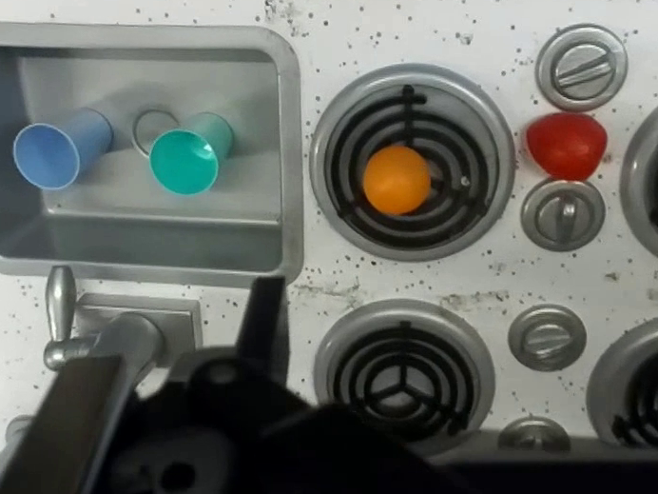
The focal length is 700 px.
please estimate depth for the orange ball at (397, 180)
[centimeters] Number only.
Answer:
43.1
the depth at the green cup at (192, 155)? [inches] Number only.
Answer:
19.7
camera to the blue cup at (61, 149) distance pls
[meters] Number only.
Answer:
0.513
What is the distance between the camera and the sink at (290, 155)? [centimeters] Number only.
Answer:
48.3
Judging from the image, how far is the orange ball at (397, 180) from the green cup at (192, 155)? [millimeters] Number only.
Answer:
157
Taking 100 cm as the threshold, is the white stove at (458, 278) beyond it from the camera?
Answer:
No.
